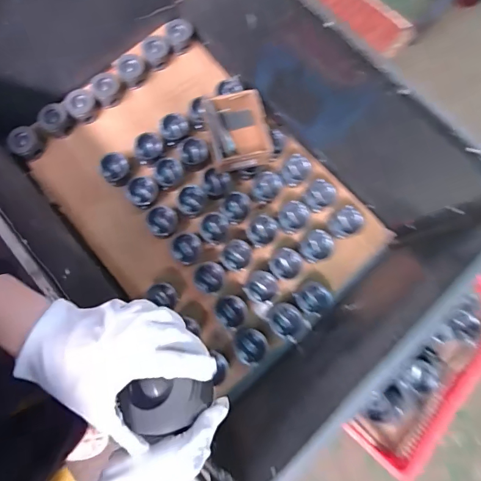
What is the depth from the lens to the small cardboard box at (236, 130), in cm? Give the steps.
Edge pixels: (228, 93), (247, 168)
True size across the view ≈ 23.0 cm
Size in the image = √((247 − 228)² + (168 − 93)²) = 77 px
Focal length ≈ 390 px
Depth = focal length × true size ÷ size in the image = 390 × 23.0 ÷ 77 = 116.5 cm
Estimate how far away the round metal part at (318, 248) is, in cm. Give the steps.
Edge pixels: (298, 246), (334, 246)
True size across the view ≈ 10.3 cm
Size in the image = 334 − 298 = 36 px
Depth = focal length × true size ÷ size in the image = 390 × 10.3 ÷ 36 = 111.6 cm
